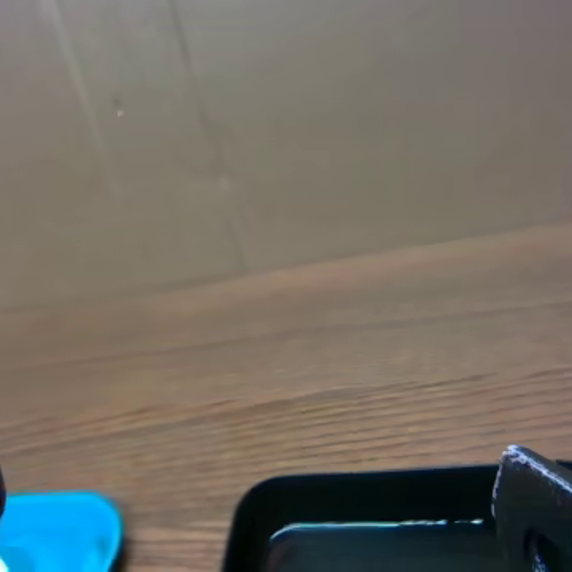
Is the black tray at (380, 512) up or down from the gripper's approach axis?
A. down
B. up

A.

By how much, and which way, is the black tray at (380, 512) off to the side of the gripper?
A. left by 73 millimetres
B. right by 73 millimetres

B.

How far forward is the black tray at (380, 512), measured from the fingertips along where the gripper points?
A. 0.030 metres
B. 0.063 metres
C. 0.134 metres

C.

